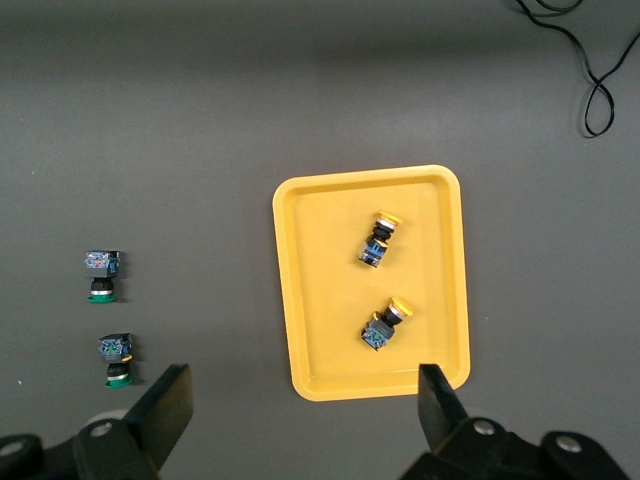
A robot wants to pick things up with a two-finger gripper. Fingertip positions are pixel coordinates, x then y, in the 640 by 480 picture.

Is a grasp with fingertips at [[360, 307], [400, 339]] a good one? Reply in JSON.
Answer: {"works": true}

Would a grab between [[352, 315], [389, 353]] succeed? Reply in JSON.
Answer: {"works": true}

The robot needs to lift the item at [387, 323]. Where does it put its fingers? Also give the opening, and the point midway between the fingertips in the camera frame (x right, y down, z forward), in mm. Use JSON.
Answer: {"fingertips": [[368, 308], [398, 331]], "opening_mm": 58, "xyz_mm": [93, 119, 586]}

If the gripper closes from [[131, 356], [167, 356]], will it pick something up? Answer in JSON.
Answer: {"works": false, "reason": "finger_hits_object"}

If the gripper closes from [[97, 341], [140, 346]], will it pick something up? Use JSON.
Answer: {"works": true}

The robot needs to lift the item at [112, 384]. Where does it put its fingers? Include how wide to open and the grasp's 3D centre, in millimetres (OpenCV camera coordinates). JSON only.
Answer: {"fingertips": [[99, 337], [138, 358]], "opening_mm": 70, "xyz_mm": [-322, 169, 607]}

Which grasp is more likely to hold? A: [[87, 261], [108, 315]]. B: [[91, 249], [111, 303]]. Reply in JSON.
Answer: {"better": "B", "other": "slips"}

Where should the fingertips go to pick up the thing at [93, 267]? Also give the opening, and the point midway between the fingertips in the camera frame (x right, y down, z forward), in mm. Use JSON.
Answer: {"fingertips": [[85, 274], [127, 270]], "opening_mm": 68, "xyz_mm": [-335, 48, 595]}

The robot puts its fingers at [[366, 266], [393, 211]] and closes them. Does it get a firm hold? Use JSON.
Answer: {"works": true}

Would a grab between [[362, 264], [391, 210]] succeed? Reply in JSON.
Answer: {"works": true}

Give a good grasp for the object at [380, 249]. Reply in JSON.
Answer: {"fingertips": [[362, 230], [392, 245]]}

